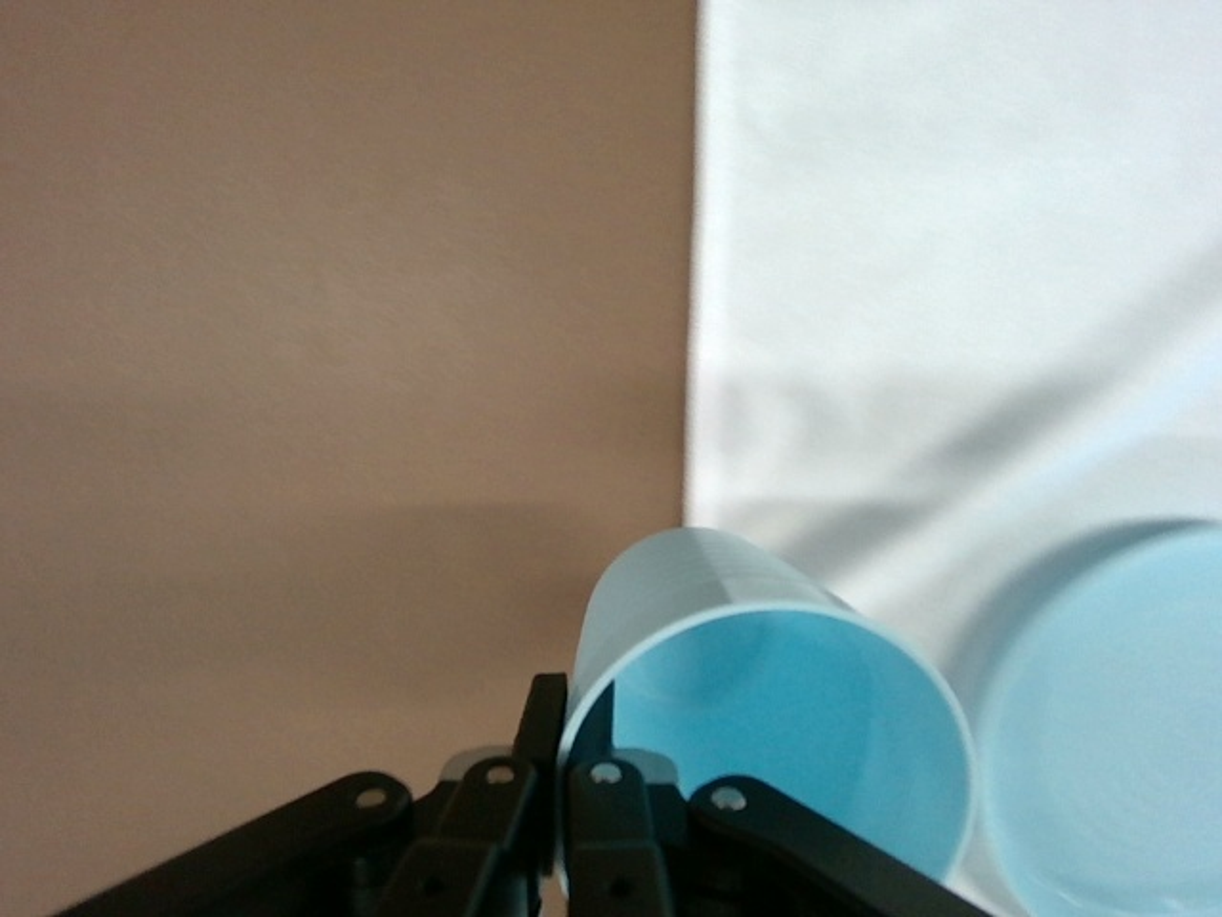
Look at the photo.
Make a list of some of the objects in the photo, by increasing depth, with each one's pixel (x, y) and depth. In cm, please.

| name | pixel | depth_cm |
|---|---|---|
| white cloth | [957, 291] | 27.1 |
| light blue plate | [1100, 736] | 29.2 |

